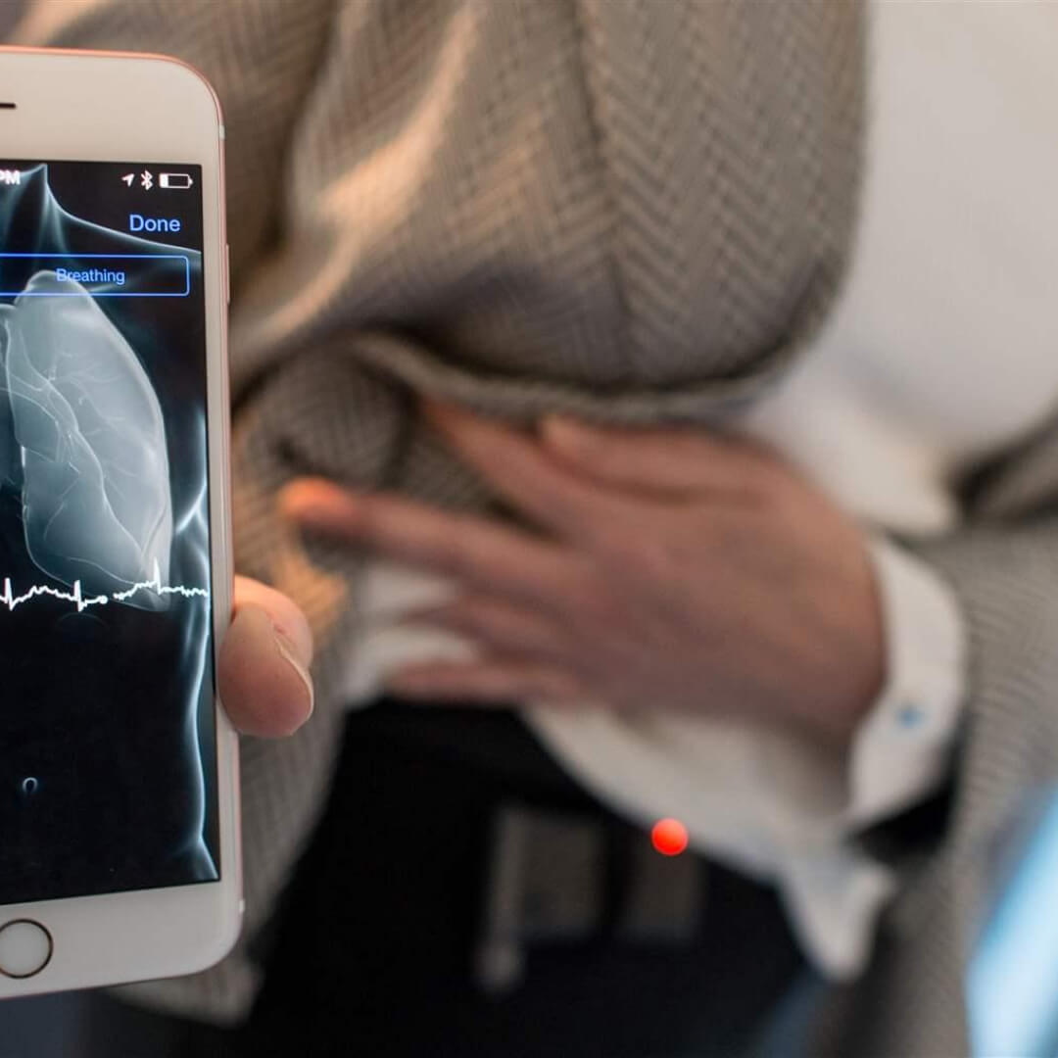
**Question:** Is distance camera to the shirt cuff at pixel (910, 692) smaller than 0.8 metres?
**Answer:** yes

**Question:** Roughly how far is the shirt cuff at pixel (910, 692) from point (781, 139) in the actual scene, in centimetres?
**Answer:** 16.7 centimetres

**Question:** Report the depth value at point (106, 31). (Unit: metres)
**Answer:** 0.304 metres

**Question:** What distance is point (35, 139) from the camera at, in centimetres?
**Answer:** 27.1 centimetres

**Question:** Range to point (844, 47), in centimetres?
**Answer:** 32.5 centimetres

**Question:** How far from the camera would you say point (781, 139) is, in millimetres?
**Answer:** 325 millimetres

